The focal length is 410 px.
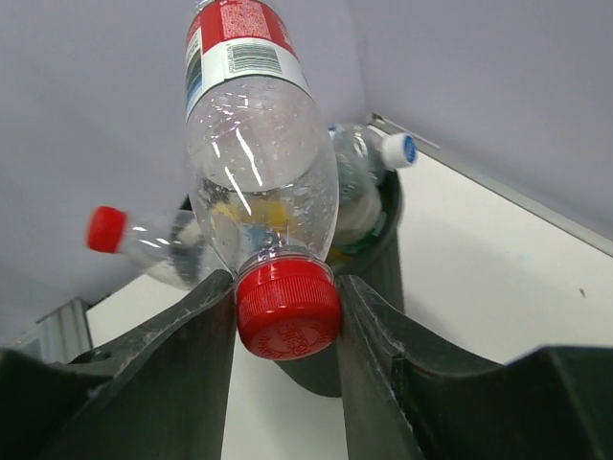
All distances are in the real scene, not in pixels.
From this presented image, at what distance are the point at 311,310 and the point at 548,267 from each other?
571 millimetres

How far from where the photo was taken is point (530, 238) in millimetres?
613

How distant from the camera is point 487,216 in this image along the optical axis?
0.663 meters

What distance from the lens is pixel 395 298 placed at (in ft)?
1.455

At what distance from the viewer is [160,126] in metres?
0.712

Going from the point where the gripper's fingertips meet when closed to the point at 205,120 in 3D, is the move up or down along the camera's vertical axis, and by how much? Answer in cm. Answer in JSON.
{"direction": "up", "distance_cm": 5.9}

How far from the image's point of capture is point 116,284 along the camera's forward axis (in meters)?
0.837

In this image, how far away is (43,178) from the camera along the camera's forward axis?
658mm

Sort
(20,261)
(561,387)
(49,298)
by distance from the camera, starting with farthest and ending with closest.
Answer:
1. (49,298)
2. (20,261)
3. (561,387)

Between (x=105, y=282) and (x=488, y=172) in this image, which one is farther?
(x=105, y=282)

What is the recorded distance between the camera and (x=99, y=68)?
24.20 inches

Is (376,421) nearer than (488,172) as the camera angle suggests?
Yes

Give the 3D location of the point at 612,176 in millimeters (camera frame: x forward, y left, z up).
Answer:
(534, -390, 68)

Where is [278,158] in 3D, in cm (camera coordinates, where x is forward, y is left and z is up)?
(14.2, 1.0, 2.5)

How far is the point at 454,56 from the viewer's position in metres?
0.641

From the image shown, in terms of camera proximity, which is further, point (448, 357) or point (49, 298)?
point (49, 298)

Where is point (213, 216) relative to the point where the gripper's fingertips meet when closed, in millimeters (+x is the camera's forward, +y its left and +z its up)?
(-4, 26, 23)

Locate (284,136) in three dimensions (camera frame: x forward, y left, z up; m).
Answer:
(0.146, 0.008, 0.033)

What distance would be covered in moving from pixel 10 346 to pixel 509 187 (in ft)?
3.178

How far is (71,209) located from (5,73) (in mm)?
238

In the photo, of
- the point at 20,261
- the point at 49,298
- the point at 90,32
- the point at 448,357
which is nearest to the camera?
the point at 448,357

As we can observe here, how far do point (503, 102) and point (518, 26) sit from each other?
11.8cm

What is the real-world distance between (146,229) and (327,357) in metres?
0.247

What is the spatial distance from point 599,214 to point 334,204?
0.588 metres

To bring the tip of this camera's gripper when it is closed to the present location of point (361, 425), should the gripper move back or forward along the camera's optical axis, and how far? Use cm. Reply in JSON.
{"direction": "back", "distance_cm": 6.1}

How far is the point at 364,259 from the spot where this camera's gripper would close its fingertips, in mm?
196

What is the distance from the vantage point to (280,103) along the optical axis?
0.152m
